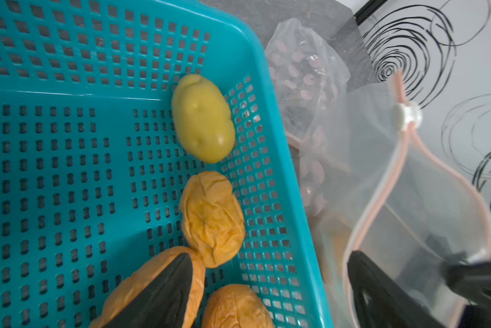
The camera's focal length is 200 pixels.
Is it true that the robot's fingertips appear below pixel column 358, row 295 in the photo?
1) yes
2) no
2
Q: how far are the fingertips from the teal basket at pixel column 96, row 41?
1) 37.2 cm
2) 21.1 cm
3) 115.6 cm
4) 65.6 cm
2
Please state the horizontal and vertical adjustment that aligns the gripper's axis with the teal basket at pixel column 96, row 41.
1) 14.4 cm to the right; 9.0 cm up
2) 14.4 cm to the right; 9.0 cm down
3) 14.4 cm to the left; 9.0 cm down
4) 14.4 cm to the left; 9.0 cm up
4
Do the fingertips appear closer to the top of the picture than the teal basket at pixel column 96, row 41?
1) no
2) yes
1
